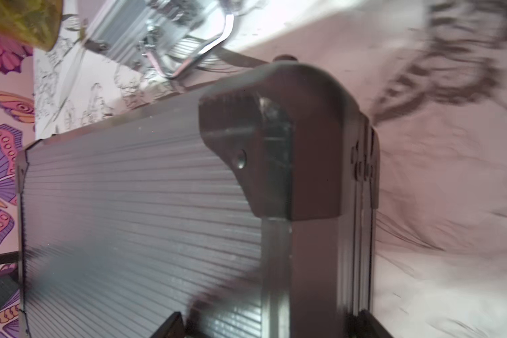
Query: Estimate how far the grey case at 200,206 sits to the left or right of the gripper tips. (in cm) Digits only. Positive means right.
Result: -3
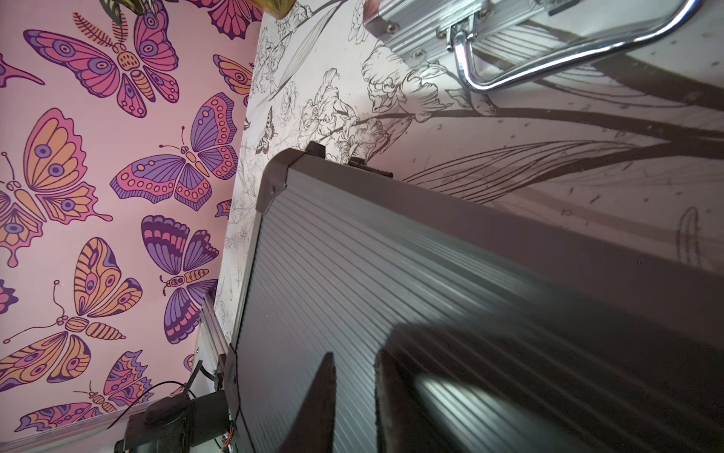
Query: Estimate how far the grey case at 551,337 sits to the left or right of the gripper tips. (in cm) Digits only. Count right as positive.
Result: +5
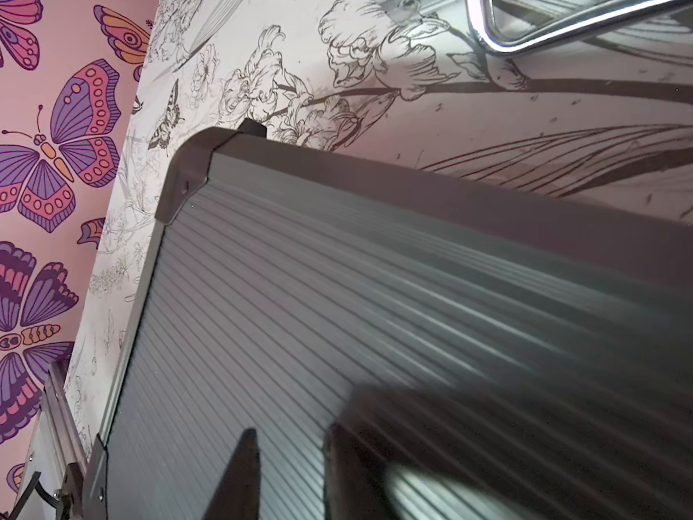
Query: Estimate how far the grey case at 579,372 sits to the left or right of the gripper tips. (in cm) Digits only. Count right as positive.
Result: +5
